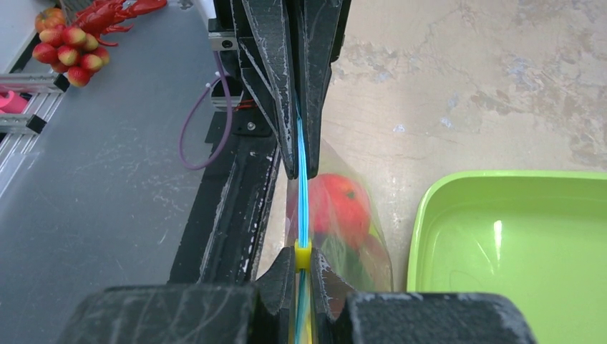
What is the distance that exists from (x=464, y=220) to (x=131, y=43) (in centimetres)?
75.9

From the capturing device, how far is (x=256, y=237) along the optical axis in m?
0.446

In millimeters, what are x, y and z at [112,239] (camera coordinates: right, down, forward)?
(-307, 100, 482)

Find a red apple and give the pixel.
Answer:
[341, 204]

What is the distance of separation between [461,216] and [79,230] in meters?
0.581

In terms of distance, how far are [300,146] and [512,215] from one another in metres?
0.359

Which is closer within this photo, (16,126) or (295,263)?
(295,263)

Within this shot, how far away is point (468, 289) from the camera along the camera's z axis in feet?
1.194

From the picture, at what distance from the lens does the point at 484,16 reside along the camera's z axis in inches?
21.56

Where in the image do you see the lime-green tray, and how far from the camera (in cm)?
[422, 229], 34.3 cm

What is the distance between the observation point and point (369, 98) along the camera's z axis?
518mm

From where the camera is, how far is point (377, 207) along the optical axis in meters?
0.433

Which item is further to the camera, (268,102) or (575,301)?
(575,301)

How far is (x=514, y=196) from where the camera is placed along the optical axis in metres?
0.362

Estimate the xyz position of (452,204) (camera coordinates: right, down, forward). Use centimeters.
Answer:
(17.9, 3.6, 38.6)

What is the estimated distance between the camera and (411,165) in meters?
0.451

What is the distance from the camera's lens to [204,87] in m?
0.591

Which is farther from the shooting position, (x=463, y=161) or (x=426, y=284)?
(x=463, y=161)

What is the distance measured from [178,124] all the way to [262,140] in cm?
17.0
